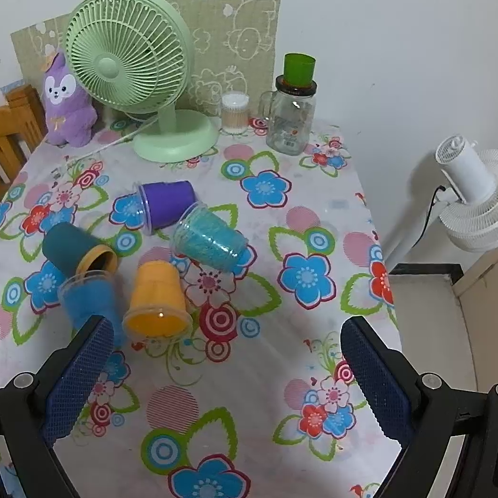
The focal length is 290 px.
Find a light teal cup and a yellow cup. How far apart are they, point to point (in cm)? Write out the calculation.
Light teal cup: pixel (210, 237), depth ~ 35.4 cm
Yellow cup: pixel (157, 298), depth ~ 29.2 cm
Difference across the image ~ 8.3 cm
Depth difference = 35.4 - 29.2 = 6.2 cm
Total distance = sqrt(difference across the image**2 + depth difference**2) = sqrt(8.3**2 + 6.2**2) = 10.4 cm
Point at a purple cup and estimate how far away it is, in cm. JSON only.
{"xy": [165, 203], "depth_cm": 39.1}
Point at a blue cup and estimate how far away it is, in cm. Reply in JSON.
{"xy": [86, 300], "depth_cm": 29.2}
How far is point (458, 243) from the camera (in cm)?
54.8
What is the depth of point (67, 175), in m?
0.514
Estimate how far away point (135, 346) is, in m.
0.325
